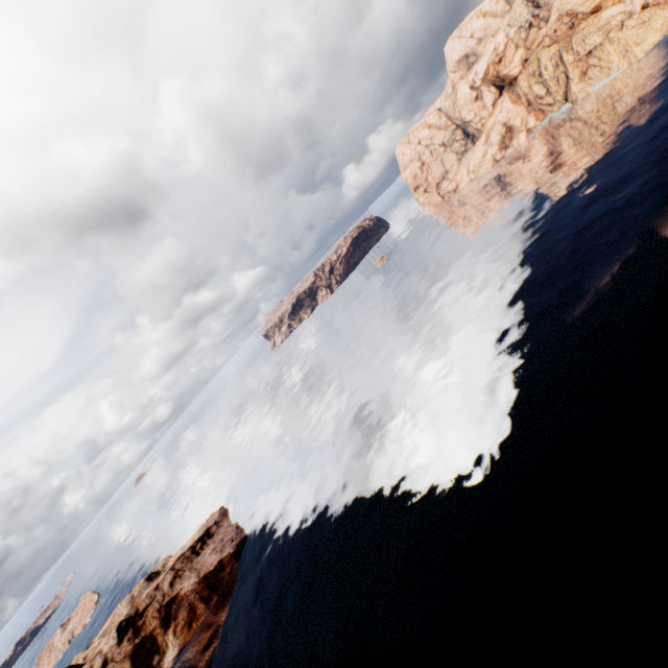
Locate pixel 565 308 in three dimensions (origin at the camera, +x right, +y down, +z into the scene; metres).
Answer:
(28.25, -3.12, 40.81)

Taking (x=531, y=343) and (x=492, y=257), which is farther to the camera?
(x=492, y=257)

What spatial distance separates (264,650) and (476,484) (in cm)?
3229

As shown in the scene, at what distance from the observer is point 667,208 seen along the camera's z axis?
39375mm

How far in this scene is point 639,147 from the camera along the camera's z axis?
173ft

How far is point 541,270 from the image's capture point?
49906 mm

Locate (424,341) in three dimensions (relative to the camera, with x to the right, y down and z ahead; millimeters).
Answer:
(16911, 1466, 62562)

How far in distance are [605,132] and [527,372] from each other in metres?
60.2

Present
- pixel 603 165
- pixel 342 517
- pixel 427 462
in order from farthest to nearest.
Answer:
pixel 603 165 → pixel 342 517 → pixel 427 462

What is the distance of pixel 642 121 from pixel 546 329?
48134 millimetres

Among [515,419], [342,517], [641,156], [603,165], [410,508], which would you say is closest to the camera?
[515,419]

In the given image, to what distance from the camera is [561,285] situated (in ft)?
145

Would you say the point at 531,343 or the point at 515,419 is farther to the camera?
the point at 531,343

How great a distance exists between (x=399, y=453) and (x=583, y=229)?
42.3m

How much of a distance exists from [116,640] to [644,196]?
331 ft

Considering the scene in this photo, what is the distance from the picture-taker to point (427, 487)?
1487 inches

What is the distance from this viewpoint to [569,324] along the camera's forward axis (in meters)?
38.5

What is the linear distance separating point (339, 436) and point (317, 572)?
2311 cm

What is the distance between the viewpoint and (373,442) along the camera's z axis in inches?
2063

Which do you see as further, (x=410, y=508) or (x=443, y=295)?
(x=443, y=295)

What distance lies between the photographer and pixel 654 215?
40094 mm

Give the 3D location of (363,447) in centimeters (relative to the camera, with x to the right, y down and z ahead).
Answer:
(476, 1812, 5344)

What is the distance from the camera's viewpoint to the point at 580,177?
60.3 metres
